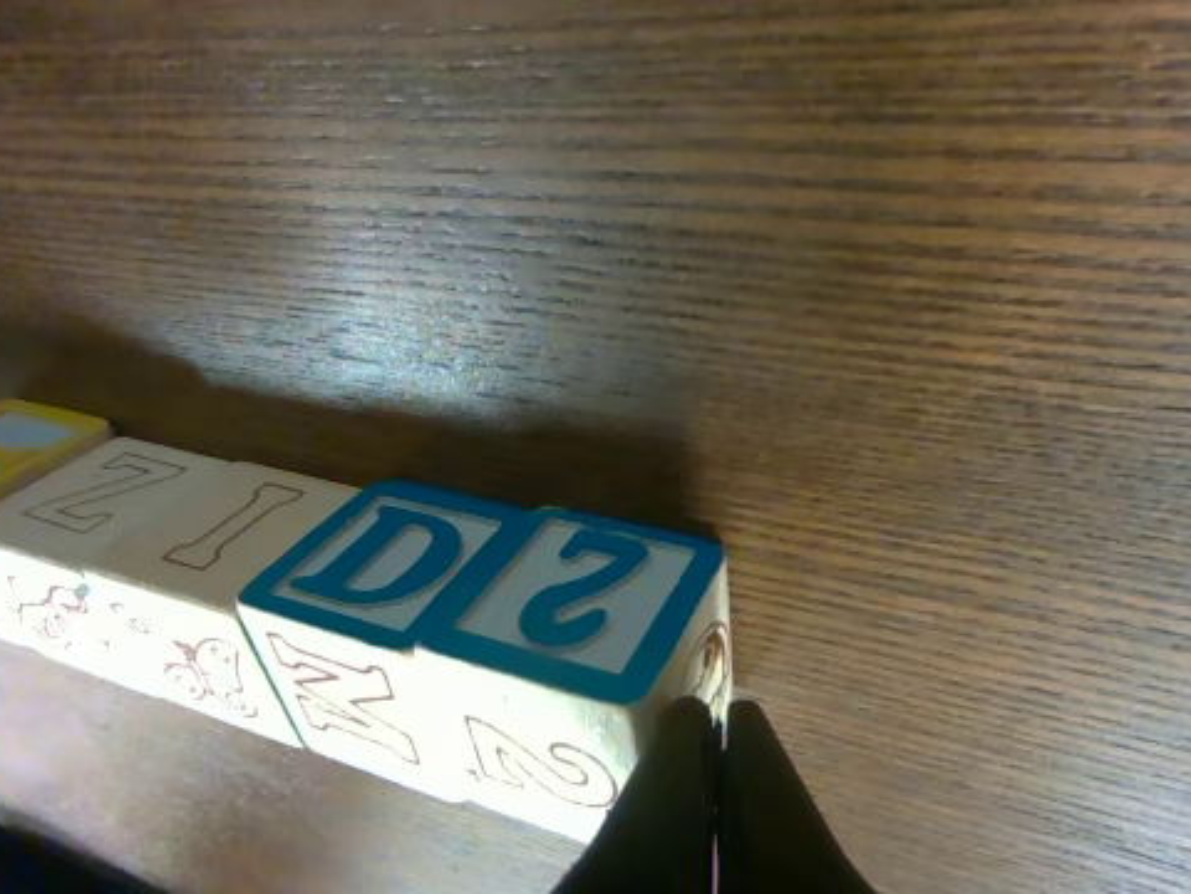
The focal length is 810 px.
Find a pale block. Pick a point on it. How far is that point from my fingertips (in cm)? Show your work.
Where the fingertips would meet: pixel (710, 740), depth ≈ 9.5 cm
Pale block: pixel (177, 569), depth ≈ 11.5 cm
Ahead = object depth - fingertip depth = 11.5 - 9.5 = 2.0 cm
Right of the fingertips ≈ -7.7 cm
Down from the fingertips ≈ -1.7 cm
Distance = √(ahead² + right² + down²) = √(2.0² + (-7.7)² + (-1.7)²) = 8.1 cm
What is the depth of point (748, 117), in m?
0.08
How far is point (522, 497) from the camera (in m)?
0.12
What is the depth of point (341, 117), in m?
0.10
